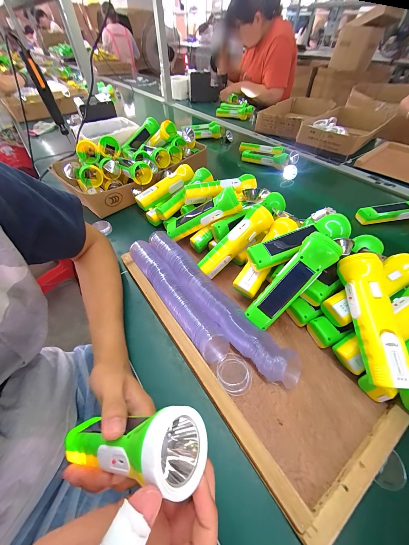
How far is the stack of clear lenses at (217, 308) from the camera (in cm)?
37.0
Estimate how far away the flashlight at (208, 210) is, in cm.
44.0
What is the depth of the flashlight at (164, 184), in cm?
54.1
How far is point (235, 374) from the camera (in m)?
0.30
